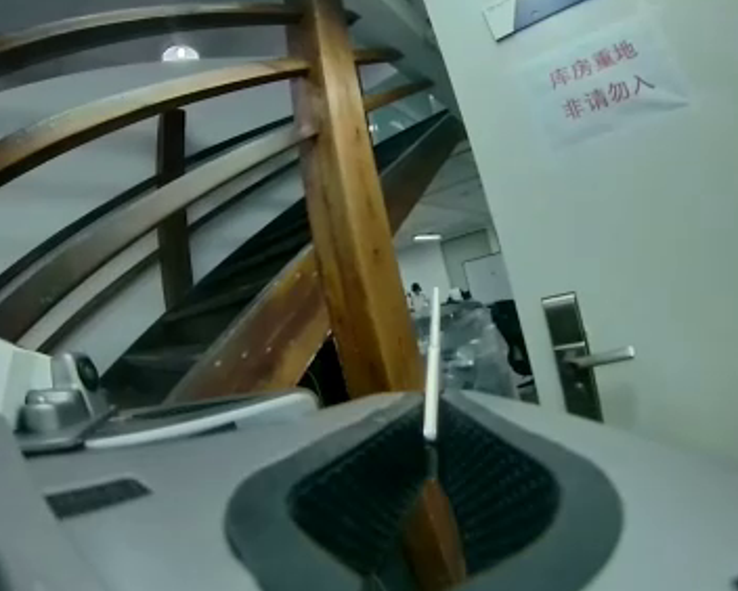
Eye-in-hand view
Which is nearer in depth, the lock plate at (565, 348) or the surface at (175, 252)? lock plate at (565, 348)
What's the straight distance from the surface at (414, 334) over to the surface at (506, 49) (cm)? 70.5
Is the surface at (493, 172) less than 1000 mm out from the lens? yes
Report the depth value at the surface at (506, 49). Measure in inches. 19.4
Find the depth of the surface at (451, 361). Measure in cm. 115.1
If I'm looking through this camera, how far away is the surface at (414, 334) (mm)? 802
